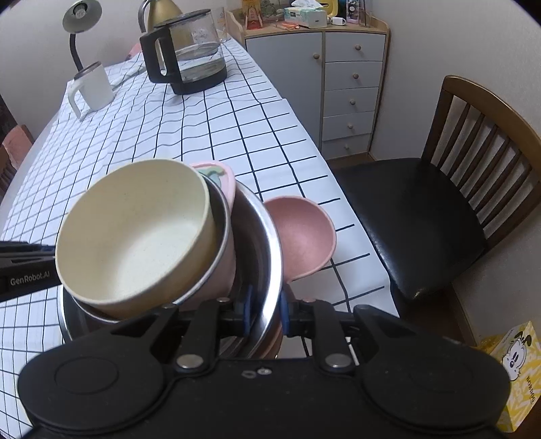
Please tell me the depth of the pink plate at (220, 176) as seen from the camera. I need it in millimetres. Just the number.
162

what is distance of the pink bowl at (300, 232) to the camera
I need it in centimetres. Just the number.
20.0

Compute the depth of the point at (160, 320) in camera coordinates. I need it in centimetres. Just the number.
7.7

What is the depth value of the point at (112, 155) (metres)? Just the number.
0.376

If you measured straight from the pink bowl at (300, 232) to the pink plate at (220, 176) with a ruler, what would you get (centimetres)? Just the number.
7.9

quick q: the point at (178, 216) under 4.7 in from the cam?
no

